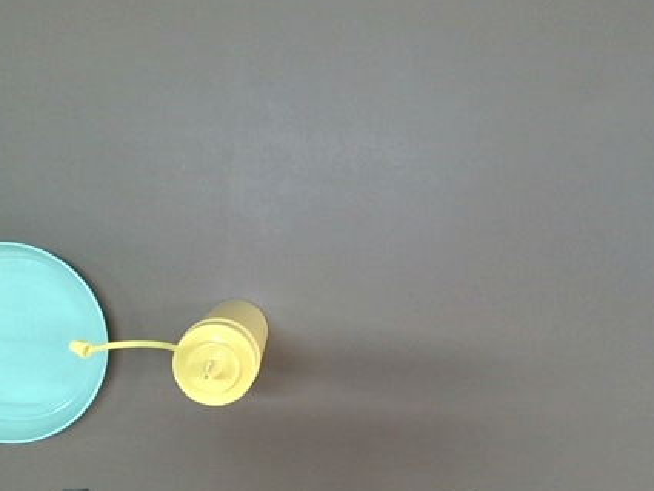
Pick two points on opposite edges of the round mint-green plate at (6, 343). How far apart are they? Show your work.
Physical size ≈ 19.8 cm
Edge pixels: (6, 242), (6, 442)
Size in pixels = 442 - 242 = 200 px
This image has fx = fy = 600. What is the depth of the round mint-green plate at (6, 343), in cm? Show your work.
Distance = focal length * physical size / size in pixels = 600 * 19.8 / 200 = 59.4 cm
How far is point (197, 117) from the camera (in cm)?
57.9
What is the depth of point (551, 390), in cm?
60.4
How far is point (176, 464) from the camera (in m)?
0.611
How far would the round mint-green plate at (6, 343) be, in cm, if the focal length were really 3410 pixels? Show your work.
Distance = focal length * physical size / size in pixels = 3410 * 19.8 / 200 = 337.6 cm
